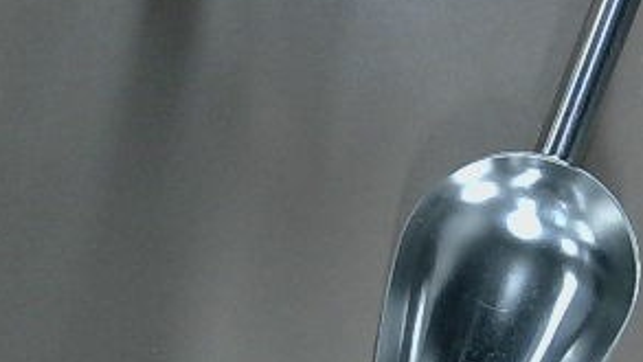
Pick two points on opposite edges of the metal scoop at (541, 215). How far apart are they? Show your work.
Physical size ~ 8.1 cm
Edge pixels: (454, 172), (636, 263)
Size in the image = sqrt((636 - 454)**2 + (263 - 172)**2) = 203 px
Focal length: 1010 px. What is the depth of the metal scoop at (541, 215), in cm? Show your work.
Depth = focal length * physical size / size in the image = 1010 * 8.1 / 203 = 40.3 cm
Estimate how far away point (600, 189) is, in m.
0.39
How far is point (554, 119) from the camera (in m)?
0.40
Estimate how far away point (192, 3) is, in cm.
43.4
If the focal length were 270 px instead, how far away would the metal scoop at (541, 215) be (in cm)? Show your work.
Depth = focal length * physical size / size in the image = 270 * 8.1 / 203 = 10.8 cm
